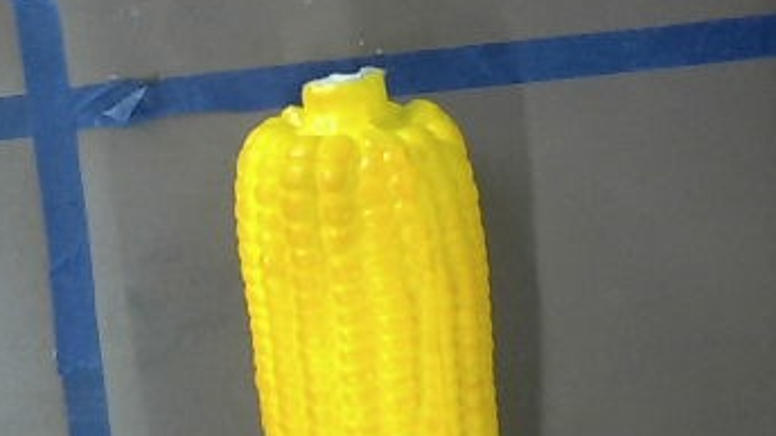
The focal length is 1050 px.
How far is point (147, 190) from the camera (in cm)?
23.9
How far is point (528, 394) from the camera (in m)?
0.247
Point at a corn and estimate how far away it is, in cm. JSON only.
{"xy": [357, 213], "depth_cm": 19.9}
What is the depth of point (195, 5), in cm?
23.3
